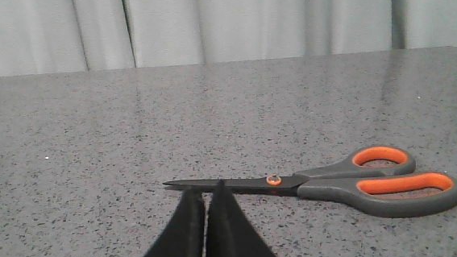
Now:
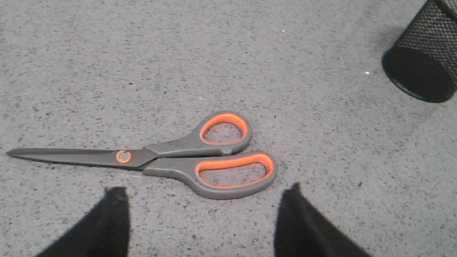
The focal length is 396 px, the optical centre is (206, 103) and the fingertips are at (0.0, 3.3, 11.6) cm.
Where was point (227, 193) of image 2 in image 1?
[404, 206]
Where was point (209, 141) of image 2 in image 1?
[365, 167]
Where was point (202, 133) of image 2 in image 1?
[355, 160]
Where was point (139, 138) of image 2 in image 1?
[286, 173]
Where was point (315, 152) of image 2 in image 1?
out of view
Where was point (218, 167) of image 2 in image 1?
[384, 191]
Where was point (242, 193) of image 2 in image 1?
[423, 207]
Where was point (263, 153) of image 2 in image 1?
[437, 173]
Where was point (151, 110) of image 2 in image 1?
[294, 155]
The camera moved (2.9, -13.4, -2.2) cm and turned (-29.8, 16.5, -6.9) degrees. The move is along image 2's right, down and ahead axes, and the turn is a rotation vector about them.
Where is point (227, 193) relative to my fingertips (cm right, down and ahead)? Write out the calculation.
Same point in image 1: (404, 206)
Lens distortion: small
With the camera's turn undone = (404, 206) rotated by (29.8, -16.5, 6.9) degrees = (273, 9)
Disparity in y = 9 - 193 = -184 px
Pixels from centre = 9 - 103 = -94 px
Depth = (focal length × move down - pixels from centre × move ahead) / disparity = (396 × (-13.4) - (-94) × (-2.2)) / (-184) = (-5306.4 - 206.8) / (-184) = -5513.2 / (-184) = 30.0 cm
Right of the camera = (x - centre x) × depth / focal length = (227 - 206) × 30.0 / 396 = 1.6 cm
Down from the camera = (y - centre y) × depth / focal length = (193 - 103) × 30.0 / 396 = 6.8 cm
Offset = (right, down, depth) - fingertips = (1.6, 6.8, 30.0) - (0.0, 3.3, 11.6) = (1.6, 3.5, 18.4) cm
Would the fingertips close on that exact spot? no
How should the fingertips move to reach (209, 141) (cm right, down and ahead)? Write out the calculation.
Same point in image 1: (365, 167)
Lens distortion: small
With the camera's turn undone = (365, 167) rotated by (29.8, -16.5, 6.9) degrees = (249, -32)
Disparity in y = -32 - 141 = -173 px
Pixels from centre = -32 - 103 = -135 px
Depth = (focal length × move down - pixels from centre × move ahead) / disparity = (396 × (-13.4) - (-135) × (-2.2)) / (-173) = (-5306.4 - 297) / (-173) = -5603.4 / (-173) = 32.4 cm
Right of the camera = (x - centre x) × depth / focal length = (209 - 206) × 32.4 / 396 = 0.2 cm
Down from the camera = (y - centre y) × depth / focal length = (141 - 103) × 32.4 / 396 = 3.1 cm
Offset = (right, down, depth) - fingertips = (0.2, 3.1, 32.4) - (0.0, 3.3, 11.6) = (0.2, -0.2, 20.8) cm
Would the fingertips close on that exact spot? no
